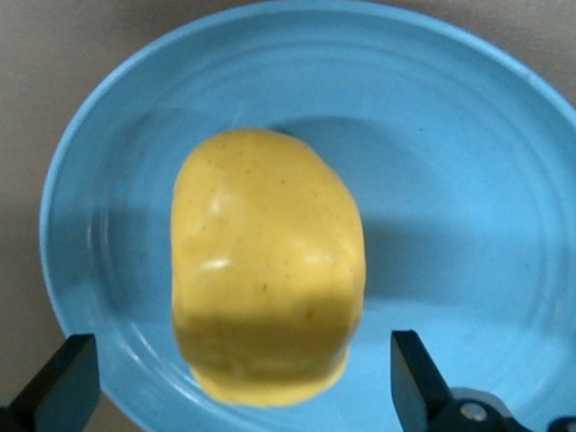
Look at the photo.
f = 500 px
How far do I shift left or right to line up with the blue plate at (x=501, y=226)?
Roughly 9 cm to the right.
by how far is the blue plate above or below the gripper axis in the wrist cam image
4 cm up in the wrist view.
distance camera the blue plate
17 cm or so.
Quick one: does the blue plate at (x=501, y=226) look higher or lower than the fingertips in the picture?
The blue plate at (x=501, y=226) is higher in the picture.
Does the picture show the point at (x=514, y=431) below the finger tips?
Yes.
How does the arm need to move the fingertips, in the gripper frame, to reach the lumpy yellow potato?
I'd say 1 cm to the right, 4 cm up and 2 cm back.
